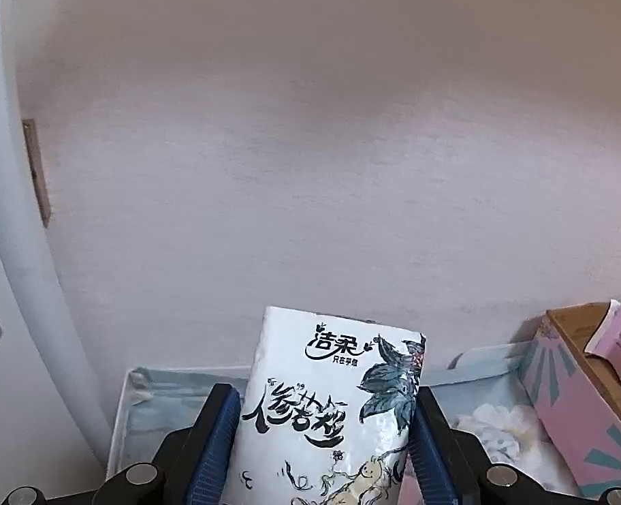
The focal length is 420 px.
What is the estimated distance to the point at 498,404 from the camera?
0.420 m

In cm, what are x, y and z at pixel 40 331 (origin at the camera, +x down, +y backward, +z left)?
(5.9, -29.2, 22.4)

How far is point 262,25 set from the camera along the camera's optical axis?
0.822ft

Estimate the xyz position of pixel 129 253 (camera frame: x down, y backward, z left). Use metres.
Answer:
(-0.001, -0.319, 0.146)

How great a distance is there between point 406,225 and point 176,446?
0.282 meters

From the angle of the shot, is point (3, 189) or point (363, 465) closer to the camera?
point (363, 465)

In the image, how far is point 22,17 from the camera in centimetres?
21.1

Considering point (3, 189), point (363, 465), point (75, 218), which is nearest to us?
point (363, 465)

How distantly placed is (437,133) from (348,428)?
25.9cm

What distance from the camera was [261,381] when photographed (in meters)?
0.105

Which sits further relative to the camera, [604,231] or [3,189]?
[604,231]

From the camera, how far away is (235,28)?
0.818ft

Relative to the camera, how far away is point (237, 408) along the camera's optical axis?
4.34 inches

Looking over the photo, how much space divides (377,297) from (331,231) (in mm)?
80

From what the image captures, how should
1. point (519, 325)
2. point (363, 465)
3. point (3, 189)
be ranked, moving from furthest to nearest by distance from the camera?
point (519, 325), point (3, 189), point (363, 465)

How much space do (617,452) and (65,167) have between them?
1.753 ft

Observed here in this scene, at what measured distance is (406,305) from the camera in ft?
1.243

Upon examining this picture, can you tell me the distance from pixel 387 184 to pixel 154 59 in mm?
194

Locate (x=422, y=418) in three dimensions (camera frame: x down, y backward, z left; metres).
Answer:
(0.041, -0.098, -0.028)

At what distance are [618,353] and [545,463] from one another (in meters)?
0.220

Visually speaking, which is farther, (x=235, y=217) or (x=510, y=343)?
(x=510, y=343)

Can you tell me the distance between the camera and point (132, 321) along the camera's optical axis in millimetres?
350

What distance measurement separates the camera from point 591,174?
32.4 centimetres
